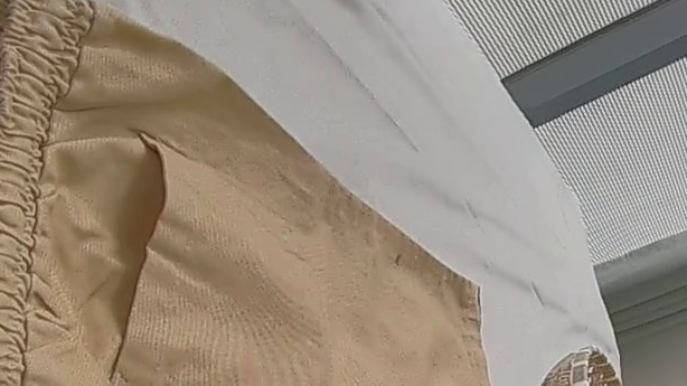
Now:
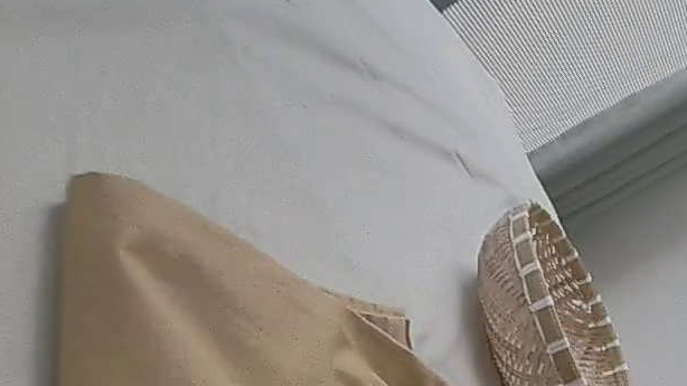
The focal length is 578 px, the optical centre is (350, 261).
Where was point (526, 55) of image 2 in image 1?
[611, 174]
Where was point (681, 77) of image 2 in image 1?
out of view
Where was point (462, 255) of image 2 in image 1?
out of view
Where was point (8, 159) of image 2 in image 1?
hidden
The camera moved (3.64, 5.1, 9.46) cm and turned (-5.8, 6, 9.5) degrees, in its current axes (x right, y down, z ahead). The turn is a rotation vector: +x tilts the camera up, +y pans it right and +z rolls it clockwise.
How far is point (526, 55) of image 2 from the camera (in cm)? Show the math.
Match in image 1: (611, 174)
Lens distortion: too large to triangulate
Depth by eye: about 153.1 cm
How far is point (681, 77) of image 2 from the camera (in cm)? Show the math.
Match in image 1: out of view, so can't triangulate
Depth by eye: about 157.7 cm
